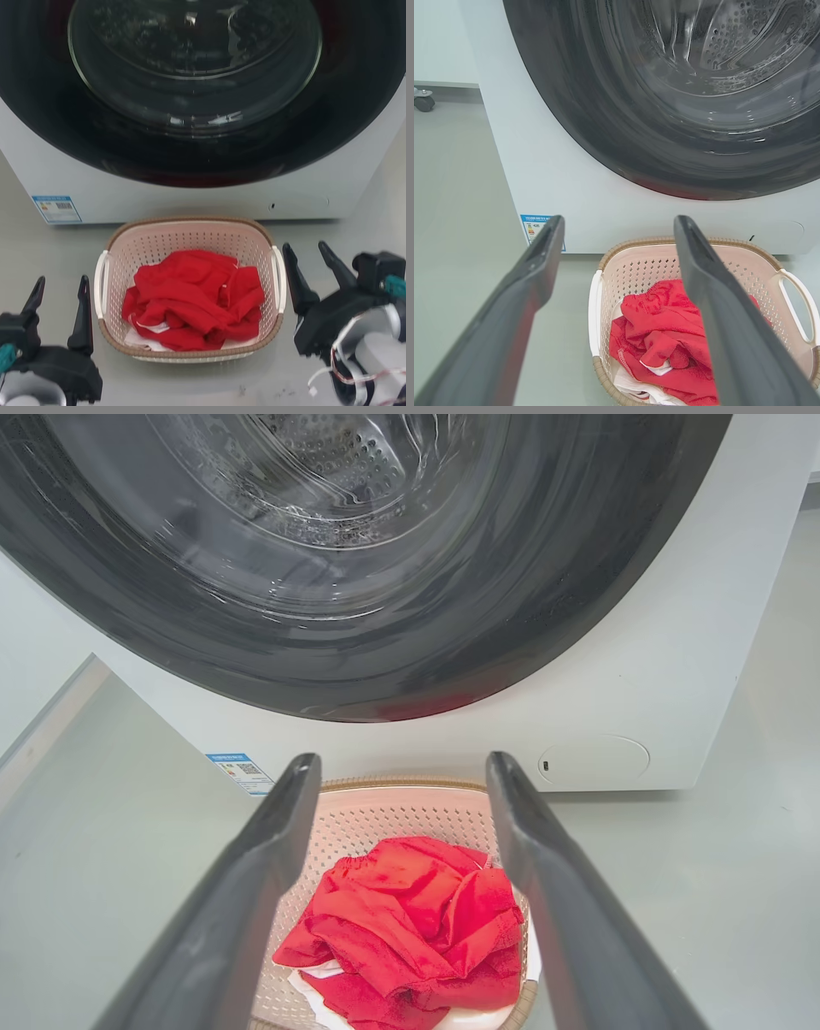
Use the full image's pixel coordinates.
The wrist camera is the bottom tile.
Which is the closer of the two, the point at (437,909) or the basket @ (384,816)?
point at (437,909)

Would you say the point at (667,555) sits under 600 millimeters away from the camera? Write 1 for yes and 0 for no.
1

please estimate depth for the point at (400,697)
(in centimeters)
38.6

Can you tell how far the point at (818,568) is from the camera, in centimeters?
67.3

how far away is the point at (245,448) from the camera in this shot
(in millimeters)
320

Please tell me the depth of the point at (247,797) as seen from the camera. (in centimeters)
72.6

